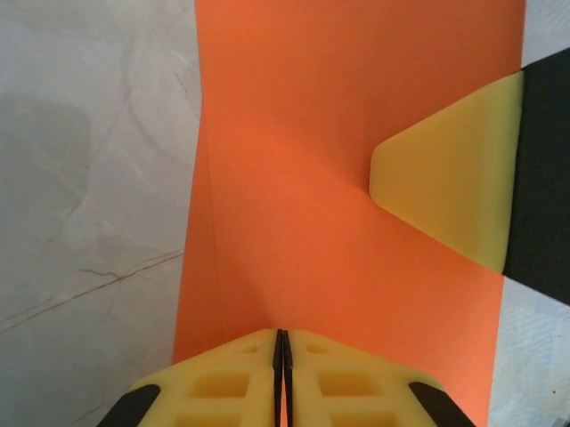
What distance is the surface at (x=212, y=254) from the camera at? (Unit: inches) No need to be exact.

About 3 inches.

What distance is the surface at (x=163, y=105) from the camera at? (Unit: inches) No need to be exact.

About 3 inches.

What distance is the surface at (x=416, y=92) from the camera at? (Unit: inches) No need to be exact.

About 5 inches.

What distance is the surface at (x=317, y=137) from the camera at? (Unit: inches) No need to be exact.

About 4 inches.

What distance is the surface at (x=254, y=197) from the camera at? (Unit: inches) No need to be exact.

About 3 inches.

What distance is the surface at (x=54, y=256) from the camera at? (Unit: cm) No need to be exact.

About 6 centimeters.

